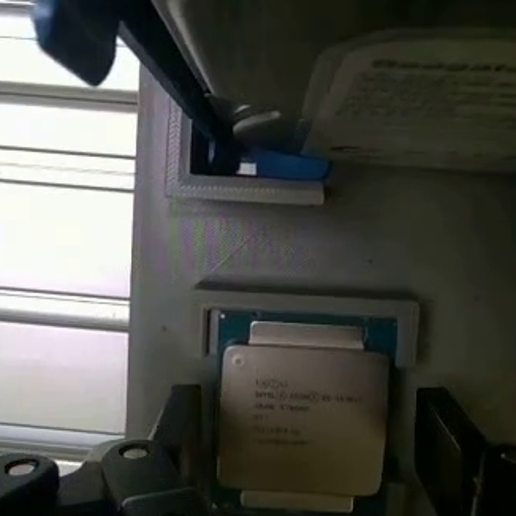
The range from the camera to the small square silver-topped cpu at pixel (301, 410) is 155 millimetres.
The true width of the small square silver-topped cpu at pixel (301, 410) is 41 millimetres.
